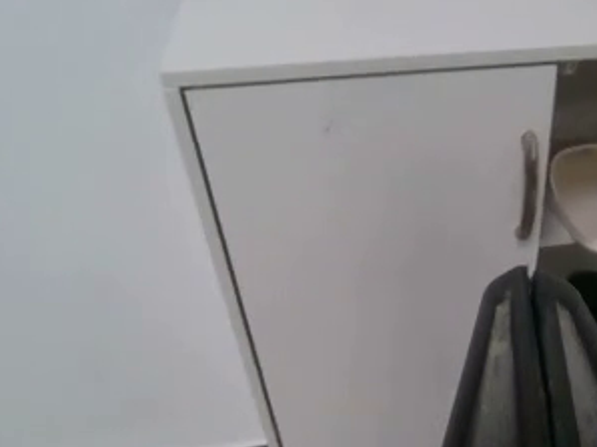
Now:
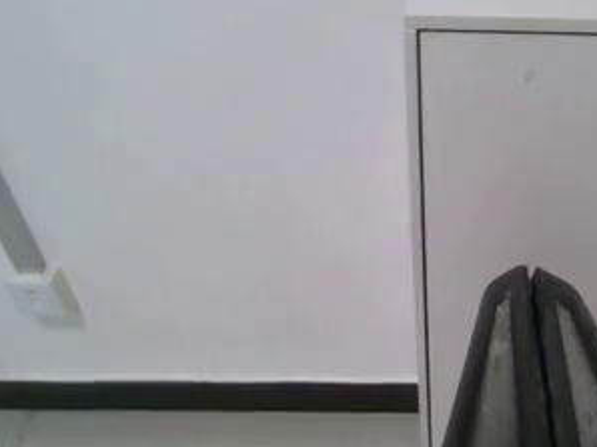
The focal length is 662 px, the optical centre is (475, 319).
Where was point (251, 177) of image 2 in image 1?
[47, 251]
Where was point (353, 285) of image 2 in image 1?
[197, 352]
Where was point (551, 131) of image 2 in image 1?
[368, 183]
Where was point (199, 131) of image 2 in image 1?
out of view
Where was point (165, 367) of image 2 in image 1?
out of view
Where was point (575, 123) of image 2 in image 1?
[393, 171]
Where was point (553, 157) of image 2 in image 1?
[376, 210]
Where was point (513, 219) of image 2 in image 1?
[344, 282]
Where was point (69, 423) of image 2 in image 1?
out of view
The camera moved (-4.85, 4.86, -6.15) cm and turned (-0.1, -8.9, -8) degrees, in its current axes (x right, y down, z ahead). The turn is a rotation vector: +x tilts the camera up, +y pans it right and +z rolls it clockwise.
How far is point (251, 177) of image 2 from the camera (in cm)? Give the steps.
In image 1: (47, 251)
Lens distortion: small
Corrected for the turn = (47, 251) rotated by (0.1, 8.9, 8) degrees = (192, 208)
Shift in x = 192 − 251 = -59 px
Pixels from centre = 192 − 475 = -283 px
Depth = (focal length × move right − pixels from centre × move ahead) / shift = (662 × (-4.85) − (-283) × (-6.15)) / (-59) = (-3210.7 − 1740.45) / (-59) = -4951.15 / (-59) = 83.9 cm
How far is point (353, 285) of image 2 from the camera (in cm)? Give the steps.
In image 1: (197, 352)
Lens distortion: small
Corrected for the turn = (197, 352) rotated by (0.1, 8.9, 8) degrees = (309, 319)
Shift in x = 309 − 353 = -44 px
Pixels from centre = 309 − 475 = -166 px
Depth = (focal length × move right − pixels from centre × move ahead) / shift = (662 × (-4.85) − (-166) × (-6.15)) / (-44) = (-3210.7 − 1020.9) / (-44) = -4231.6 / (-44) = 96.2 cm
